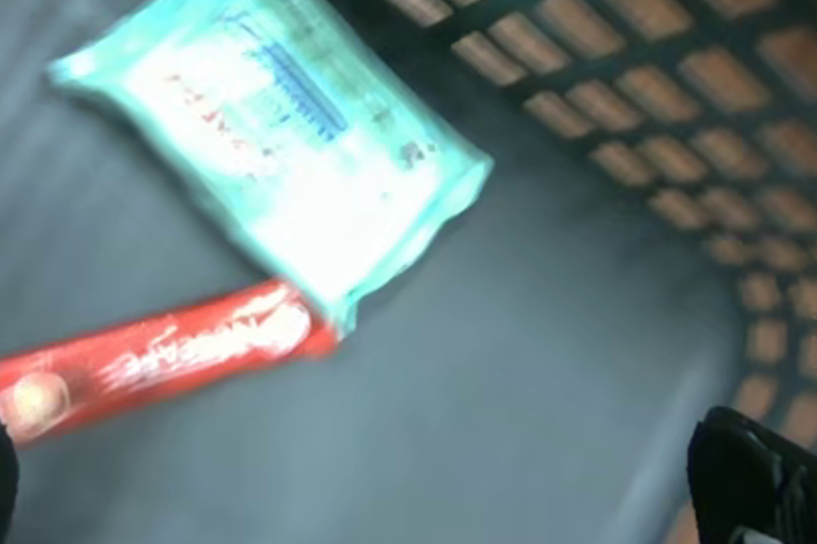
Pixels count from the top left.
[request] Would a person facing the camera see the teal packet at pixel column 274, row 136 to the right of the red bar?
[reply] no
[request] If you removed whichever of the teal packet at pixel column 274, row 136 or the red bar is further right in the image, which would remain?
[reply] the red bar
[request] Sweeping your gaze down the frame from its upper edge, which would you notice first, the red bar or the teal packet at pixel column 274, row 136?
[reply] the teal packet
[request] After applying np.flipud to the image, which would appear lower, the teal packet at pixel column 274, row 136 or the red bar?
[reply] the teal packet
